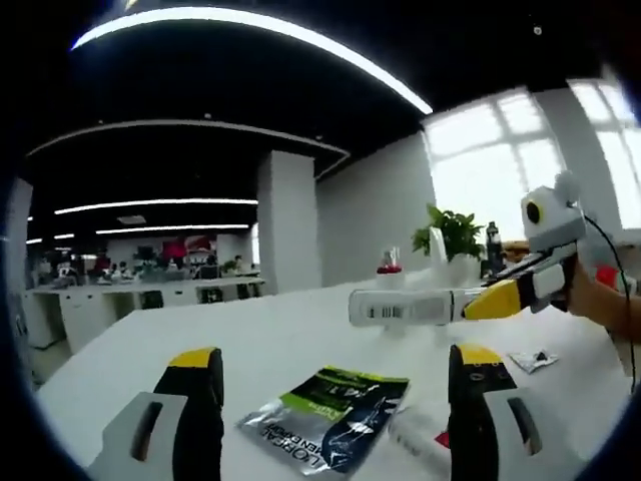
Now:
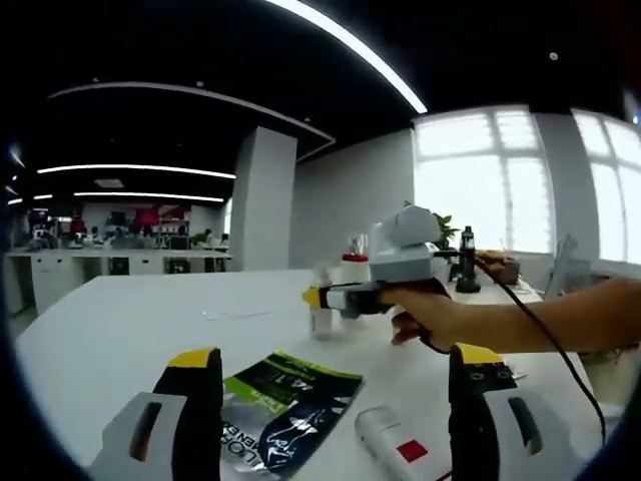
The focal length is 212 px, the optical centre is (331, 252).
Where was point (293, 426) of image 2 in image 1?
[352, 429]
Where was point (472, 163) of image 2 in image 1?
[485, 156]
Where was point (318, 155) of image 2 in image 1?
[336, 171]
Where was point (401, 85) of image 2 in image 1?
[402, 89]
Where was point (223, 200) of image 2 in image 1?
[248, 226]
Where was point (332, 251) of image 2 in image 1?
[364, 264]
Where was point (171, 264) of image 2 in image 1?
[204, 293]
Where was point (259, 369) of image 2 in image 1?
[313, 383]
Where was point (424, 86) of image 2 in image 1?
[424, 86]
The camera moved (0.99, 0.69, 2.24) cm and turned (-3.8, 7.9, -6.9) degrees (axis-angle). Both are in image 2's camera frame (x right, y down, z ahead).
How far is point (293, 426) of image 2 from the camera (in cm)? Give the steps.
In image 1: (352, 429)
Lens distortion: too large to triangulate
Estimated depth: about 12.3 cm
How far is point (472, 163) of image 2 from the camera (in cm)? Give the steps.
In image 1: (485, 156)
Lens distortion: too large to triangulate
Estimated depth: about 182.3 cm
